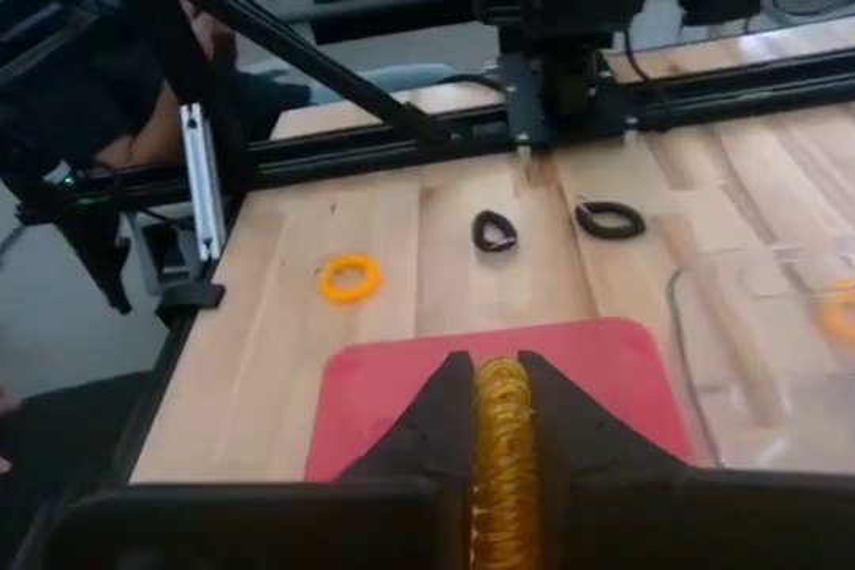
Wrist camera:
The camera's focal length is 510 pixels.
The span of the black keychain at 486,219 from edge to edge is 1.5in.
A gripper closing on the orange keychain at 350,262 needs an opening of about 2.1in.
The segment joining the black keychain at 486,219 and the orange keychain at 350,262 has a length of 5.0in.
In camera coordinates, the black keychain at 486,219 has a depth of 18.2in.
